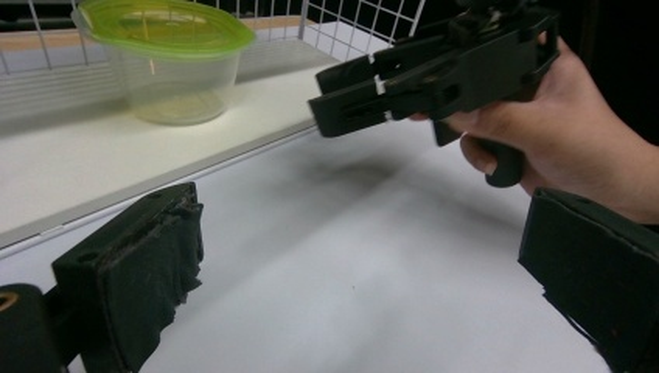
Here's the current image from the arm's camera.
**Question:** Depth of the spot at pixel 592,163 from the viewer?
Options: 98 millimeters | 180 millimeters | 331 millimeters
**Answer:** 180 millimeters

**Question:** The tub at 162,70 — depth?
Options: 55 millimeters | 28 millimeters | 109 millimeters | 213 millimeters
**Answer:** 213 millimeters

**Question:** Camera distance of the spot at pixel 207,338?
Options: 257 millimeters | 428 millimeters | 154 millimeters
**Answer:** 154 millimeters

**Question:** Pick the nearer of the spot at pixel 170,157 and the spot at pixel 157,227.
Options: the spot at pixel 157,227 | the spot at pixel 170,157
**Answer:** the spot at pixel 157,227

**Question:** Relative to the camera, is the spot at pixel 299,324 nearer than the spot at pixel 157,264?
Options: Yes | No
**Answer:** No

**Question:** Can you estimate how far the tub at 162,70 is from the spot at pixel 207,338?
Options: 105 millimeters | 68 millimeters | 163 millimeters | 44 millimeters
**Answer:** 163 millimeters

**Question:** What depth would a depth sensor at the camera report for the spot at pixel 613,322?
Options: 67 millimeters | 231 millimeters | 36 millimeters | 124 millimeters
**Answer:** 67 millimeters

